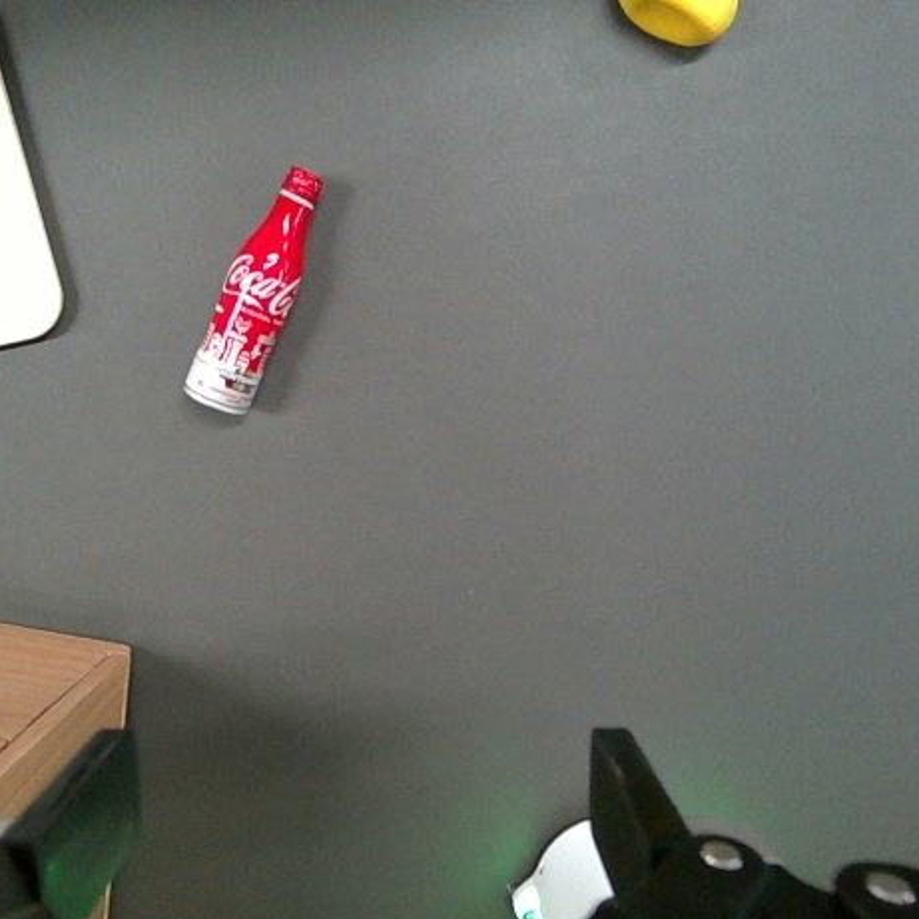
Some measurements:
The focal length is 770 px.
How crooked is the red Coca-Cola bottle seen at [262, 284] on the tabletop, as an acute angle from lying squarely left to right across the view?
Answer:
64 deg
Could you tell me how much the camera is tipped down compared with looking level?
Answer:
81 deg
